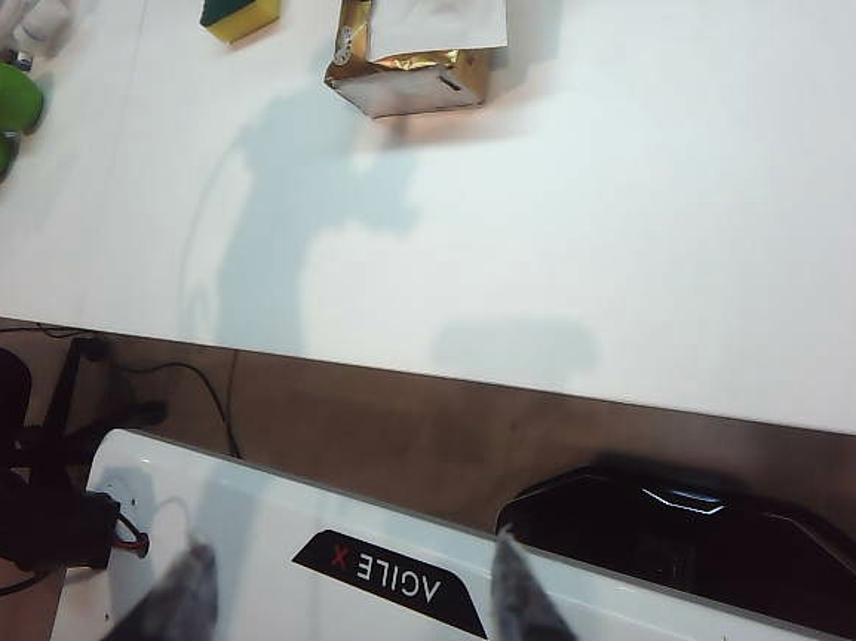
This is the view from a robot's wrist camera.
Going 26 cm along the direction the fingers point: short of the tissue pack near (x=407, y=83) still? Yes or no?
yes
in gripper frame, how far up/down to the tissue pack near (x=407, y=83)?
3.4 cm down
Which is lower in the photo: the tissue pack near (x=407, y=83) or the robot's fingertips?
the robot's fingertips
